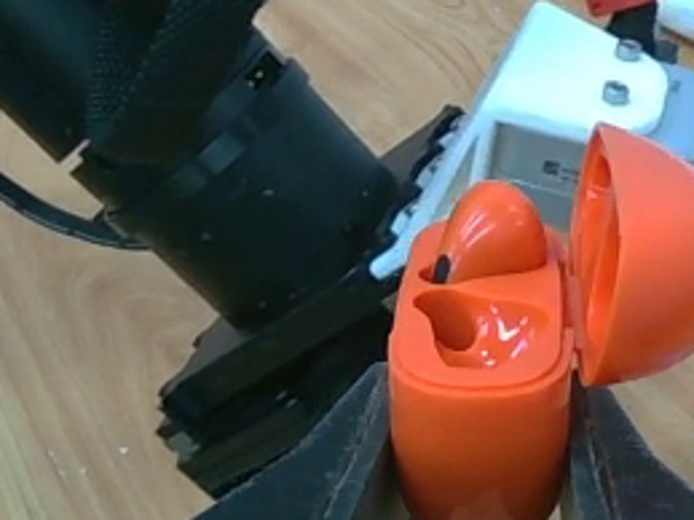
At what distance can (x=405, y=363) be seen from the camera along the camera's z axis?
0.367 ft

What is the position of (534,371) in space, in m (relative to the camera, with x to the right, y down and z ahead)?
(0.020, 0.012, 0.108)

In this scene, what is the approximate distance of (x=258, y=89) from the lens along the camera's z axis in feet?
0.803

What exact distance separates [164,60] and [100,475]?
0.205 meters

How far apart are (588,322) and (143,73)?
137 mm

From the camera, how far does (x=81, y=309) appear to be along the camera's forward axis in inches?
17.19

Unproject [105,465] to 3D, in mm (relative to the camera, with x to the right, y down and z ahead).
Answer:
(-82, 71, 382)

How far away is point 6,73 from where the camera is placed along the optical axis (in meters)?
0.237

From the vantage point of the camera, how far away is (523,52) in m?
0.209

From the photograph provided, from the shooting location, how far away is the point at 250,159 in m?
0.242

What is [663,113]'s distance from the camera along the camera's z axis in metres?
0.201

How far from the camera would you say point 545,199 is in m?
0.208

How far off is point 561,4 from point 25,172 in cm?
26.8

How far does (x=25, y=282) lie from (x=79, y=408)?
3.00 inches

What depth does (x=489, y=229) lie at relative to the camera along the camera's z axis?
5.05 inches

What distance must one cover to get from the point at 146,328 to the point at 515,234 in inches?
12.28

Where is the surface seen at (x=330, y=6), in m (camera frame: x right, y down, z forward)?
(-0.007, -0.132, 0.553)

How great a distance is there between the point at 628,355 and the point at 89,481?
1.005 feet
